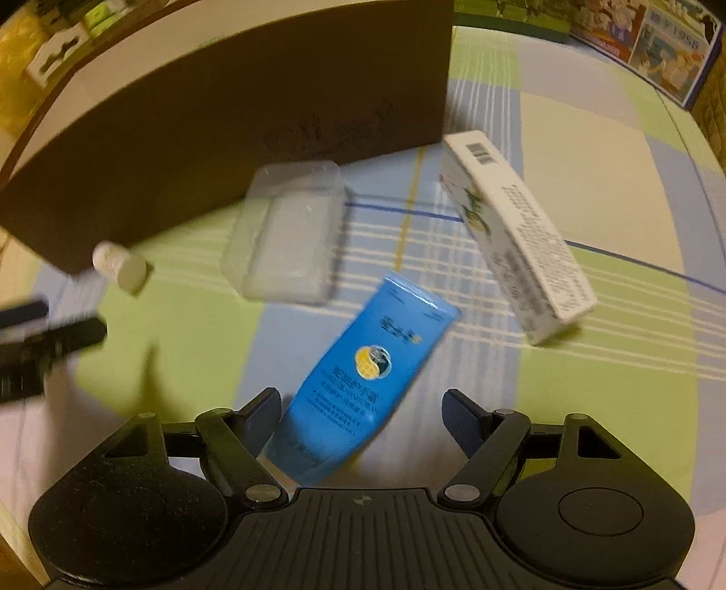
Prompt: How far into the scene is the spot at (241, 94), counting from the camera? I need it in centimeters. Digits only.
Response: 14.9

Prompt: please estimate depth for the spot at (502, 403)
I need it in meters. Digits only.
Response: 0.162

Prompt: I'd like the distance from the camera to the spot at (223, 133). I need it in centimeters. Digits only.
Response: 17.0

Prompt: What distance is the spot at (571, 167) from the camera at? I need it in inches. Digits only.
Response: 8.3

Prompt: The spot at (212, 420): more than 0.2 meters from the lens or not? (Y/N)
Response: N

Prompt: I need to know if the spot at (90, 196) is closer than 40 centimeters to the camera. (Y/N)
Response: Y

